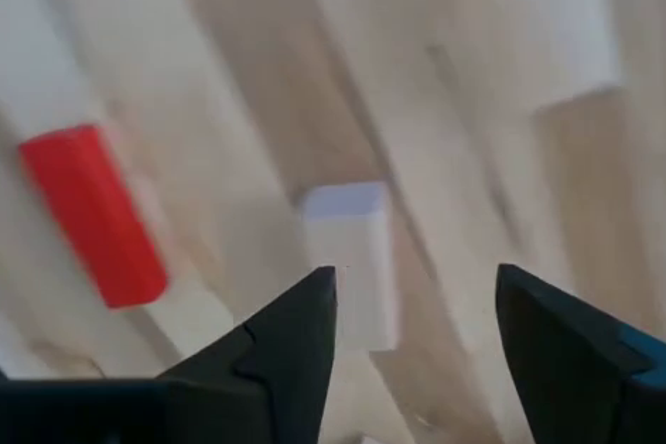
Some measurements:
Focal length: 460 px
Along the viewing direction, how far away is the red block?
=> roughly 171 mm
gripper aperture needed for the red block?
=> roughly 29 mm
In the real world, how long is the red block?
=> roughly 76 mm
